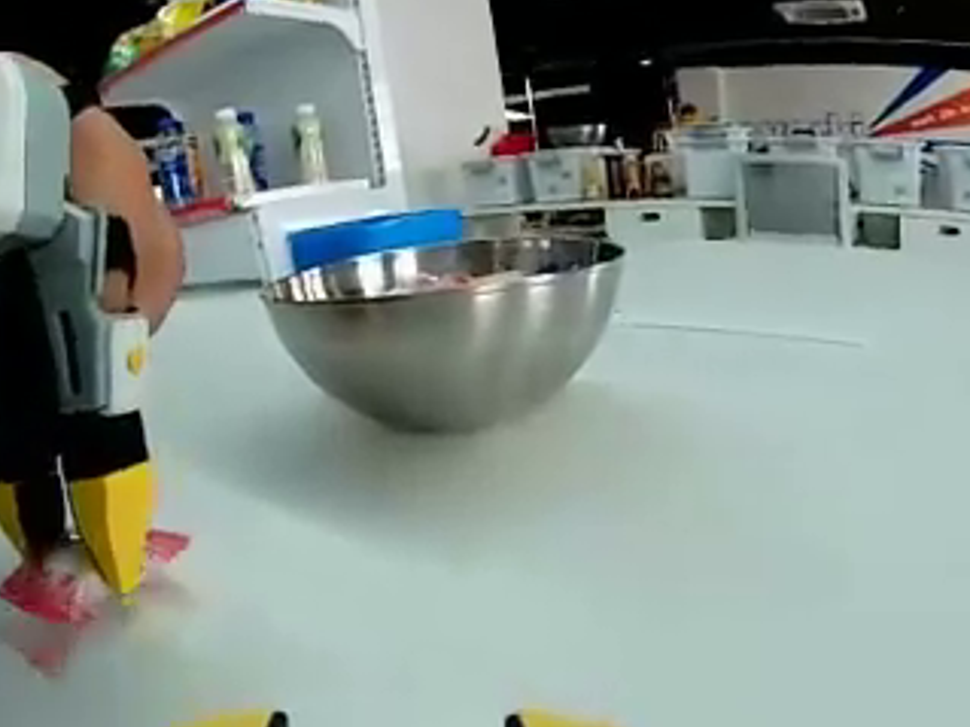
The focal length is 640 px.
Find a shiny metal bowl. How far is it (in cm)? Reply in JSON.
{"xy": [457, 336], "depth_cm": 26.9}
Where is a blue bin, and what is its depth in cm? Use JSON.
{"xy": [360, 235], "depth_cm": 100.0}
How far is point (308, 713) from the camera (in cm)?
16.8
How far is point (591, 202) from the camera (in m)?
2.471
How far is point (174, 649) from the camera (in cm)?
20.2
